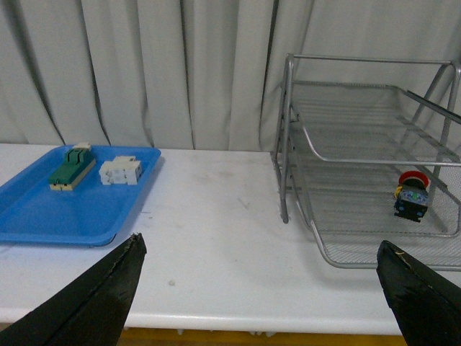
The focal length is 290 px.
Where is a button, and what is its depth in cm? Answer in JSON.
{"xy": [413, 197], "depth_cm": 38.8}
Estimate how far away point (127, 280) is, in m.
0.087
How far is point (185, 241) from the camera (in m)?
0.469
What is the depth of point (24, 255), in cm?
43.3
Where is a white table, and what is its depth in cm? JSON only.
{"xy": [216, 209], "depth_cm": 54.3}
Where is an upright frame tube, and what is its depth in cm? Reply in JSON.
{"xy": [285, 129], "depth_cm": 50.8}
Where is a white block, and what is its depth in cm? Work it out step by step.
Pixel: (119, 171)
Edge pixels: (99, 170), (142, 170)
Span in pixels = 142 - 99 = 43 px
Actual span: about 8.7 cm
Distance from the camera = focal length * actual span / span in pixels = 290 * 8.7 / 43 = 58.7 cm
